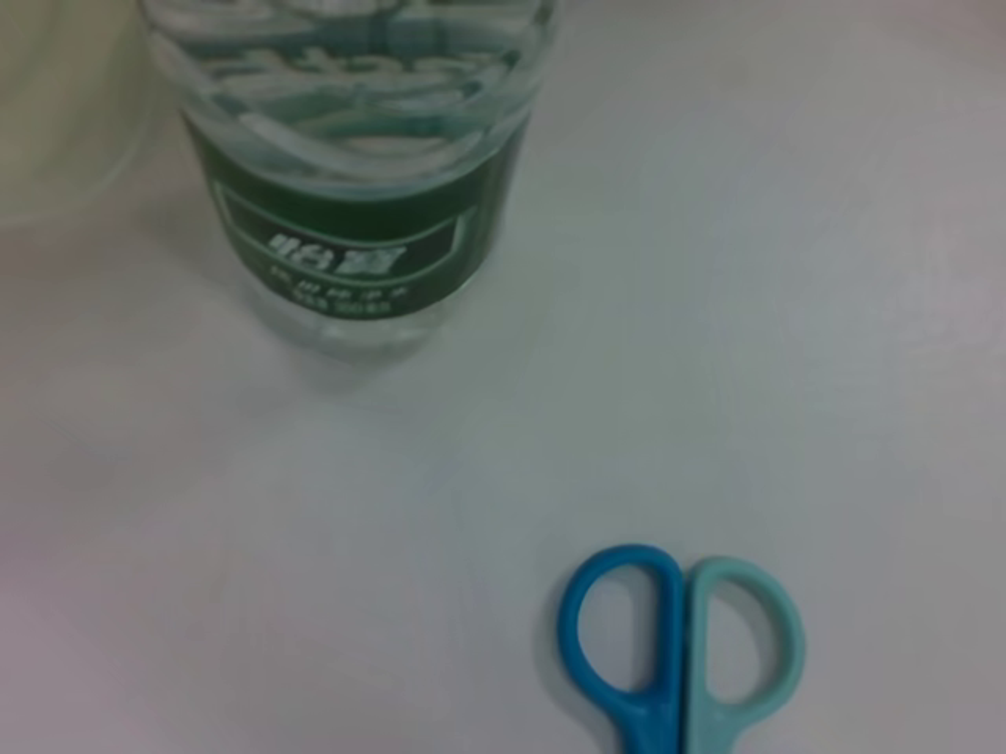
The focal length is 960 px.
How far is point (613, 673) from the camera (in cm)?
20.7
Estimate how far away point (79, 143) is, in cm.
22.8
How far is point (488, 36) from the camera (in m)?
0.125
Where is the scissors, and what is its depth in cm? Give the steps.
Position in the image: (657, 718)
Edge pixels: (560, 649), (804, 649)
Apparent size = 804 - 560 = 244 px
Real size ~ 5.4 cm
Distance from the camera = focal length * real size / apparent size = 960 * 5.4 / 244 = 21.2 cm
